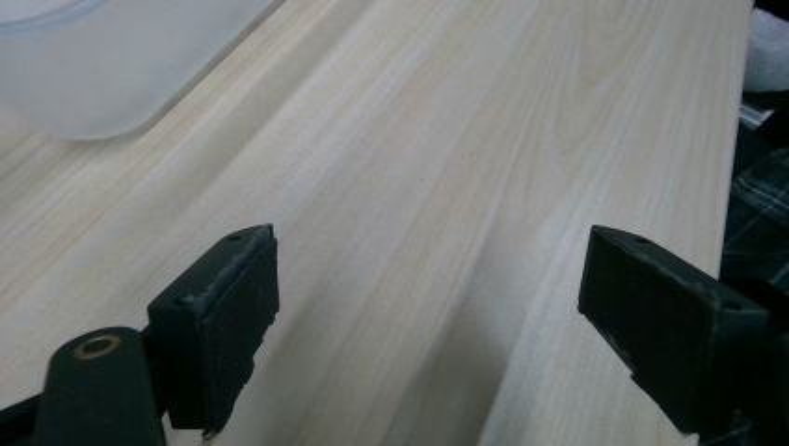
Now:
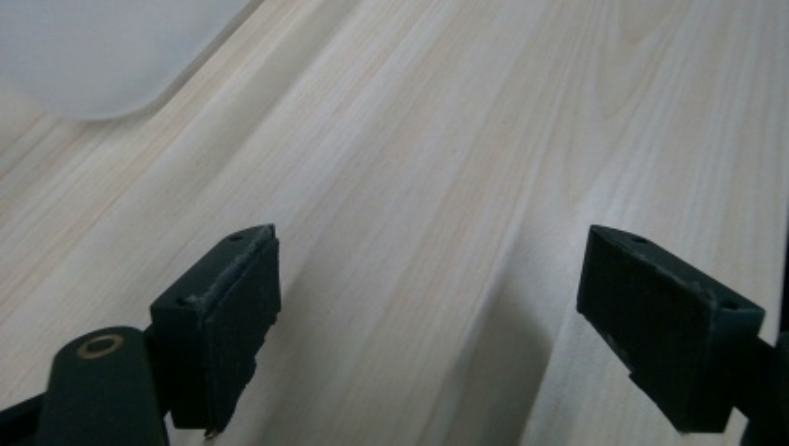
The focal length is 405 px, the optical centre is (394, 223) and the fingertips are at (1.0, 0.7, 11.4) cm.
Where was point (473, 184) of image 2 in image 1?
[439, 211]
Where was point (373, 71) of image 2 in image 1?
[351, 103]
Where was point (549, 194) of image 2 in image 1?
[509, 222]
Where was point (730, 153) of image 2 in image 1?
[673, 190]
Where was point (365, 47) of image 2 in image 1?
[345, 80]
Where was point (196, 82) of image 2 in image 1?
[183, 107]
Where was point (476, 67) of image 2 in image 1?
[447, 102]
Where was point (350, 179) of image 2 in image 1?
[325, 203]
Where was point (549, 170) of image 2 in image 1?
[510, 200]
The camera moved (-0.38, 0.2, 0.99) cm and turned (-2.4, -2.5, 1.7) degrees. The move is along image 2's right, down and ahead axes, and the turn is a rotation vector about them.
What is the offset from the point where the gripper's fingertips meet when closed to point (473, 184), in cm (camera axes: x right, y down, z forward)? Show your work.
In image 1: (439, 211)
Lens distortion: small
Without the rotation = (439, 211) rotated by (2.4, 2.5, -1.7) degrees = (456, 192)
Parallax in x = 456 - 473 = -17 px
Pixels from centre = 456 - 394 = 62 px
Depth = (focal length * move right - pixels from centre * move ahead) / parallax = (405 * (-0.38) - 62 * 0.99) / (-17) = (-153.9 - 61.38) / (-17) = -215.28 / (-17) = 12.7 cm
Right of the camera = (x - centre x) * depth / focal length = (473 - 394) * 12.7 / 405 = 2.5 cm
Down from the camera = (y - centre y) * depth / focal length = (184 - 223) * 12.7 / 405 = -1.2 cm
Offset = (right, down, depth) - fingertips = (2.5, -1.2, 12.7) - (1.0, 0.7, 11.4) = (1.5, -1.9, 1.3) cm
Between the fingers? no
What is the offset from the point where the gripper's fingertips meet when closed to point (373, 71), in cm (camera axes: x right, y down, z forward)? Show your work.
In image 1: (351, 103)
Lens distortion: small
Without the rotation = (351, 103) rotated by (2.4, 2.5, -1.7) degrees = (365, 86)
Parallax in y = 86 - 71 = 15 px
Pixels from centre = 86 - 223 = -137 px
Depth = (focal length * move down - pixels from centre * move ahead) / parallax = (405 * 0.2 - (-137) * 0.99) / 15 = (81 - (-135.63)) / 15 = 216.63 / 15 = 14.4 cm
Right of the camera = (x - centre x) * depth / focal length = (373 - 394) * 14.4 / 405 = -0.7 cm
Down from the camera = (y - centre y) * depth / focal length = (71 - 223) * 14.4 / 405 = -5.4 cm
Offset = (right, down, depth) - fingertips = (-0.7, -5.4, 14.4) - (1.0, 0.7, 11.4) = (-1.7, -6.1, 3.0) cm
Between the fingers? no
